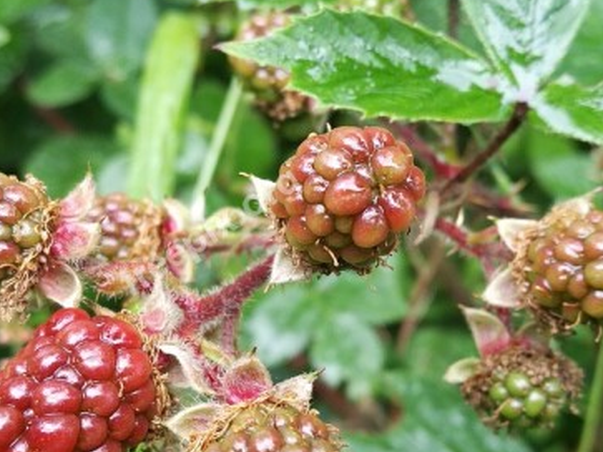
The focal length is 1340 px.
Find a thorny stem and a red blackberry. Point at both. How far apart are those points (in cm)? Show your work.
Thorny stem: pixel (225, 298), depth ≈ 14.2 cm
Red blackberry: pixel (68, 404), depth ≈ 12.5 cm
Difference in the image plane ≈ 1.7 cm
Depth difference = 14.2 − 12.5 = 1.7 cm
Distance = √(difference in the image plane² + depth difference²) = √(1.7² + 1.7²) = 2.4 cm
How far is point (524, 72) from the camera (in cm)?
14.7
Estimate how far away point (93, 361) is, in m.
0.128
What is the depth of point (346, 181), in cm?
12.5
